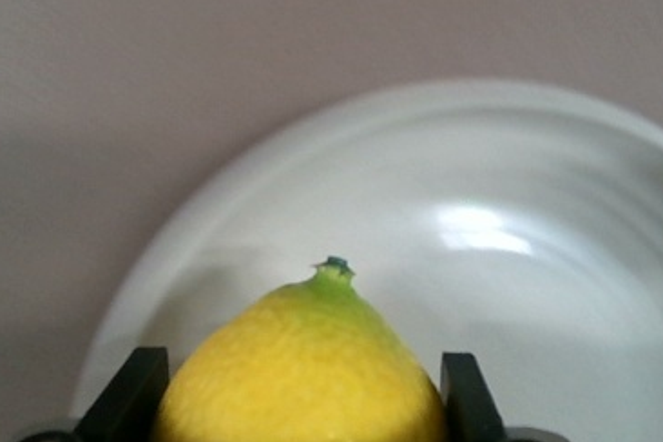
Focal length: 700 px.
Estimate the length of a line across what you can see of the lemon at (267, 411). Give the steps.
Physical span ≈ 5.3 cm
Edges: (160, 411), (442, 411)
Span in the image = 442 - 160 = 282 px
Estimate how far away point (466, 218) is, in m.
0.185
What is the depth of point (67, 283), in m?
0.182
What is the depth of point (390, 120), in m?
0.173
